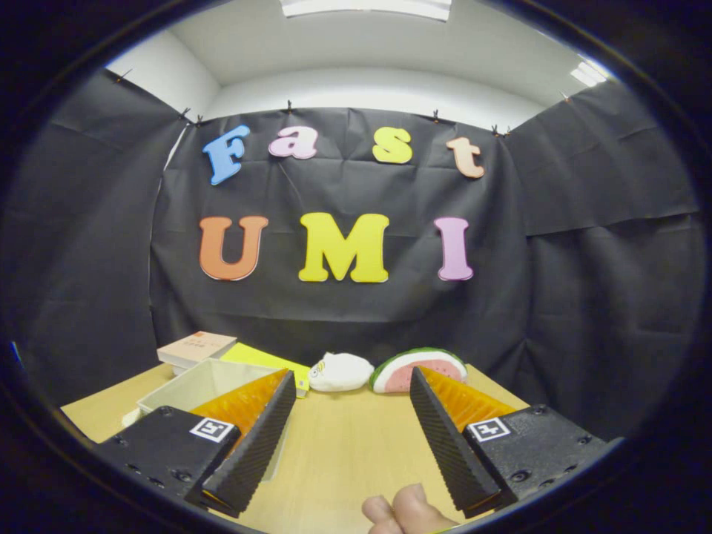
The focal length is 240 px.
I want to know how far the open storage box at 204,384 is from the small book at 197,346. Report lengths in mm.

approx 223 mm

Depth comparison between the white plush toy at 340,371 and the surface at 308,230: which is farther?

The surface at 308,230 sits farther back.

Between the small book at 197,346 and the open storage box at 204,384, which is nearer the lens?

The open storage box is closer to the camera.

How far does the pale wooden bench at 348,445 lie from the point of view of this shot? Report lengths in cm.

Estimated at 34.6 cm.

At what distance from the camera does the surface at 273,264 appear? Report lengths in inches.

Close to 35.5 in.

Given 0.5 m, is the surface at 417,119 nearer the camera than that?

No

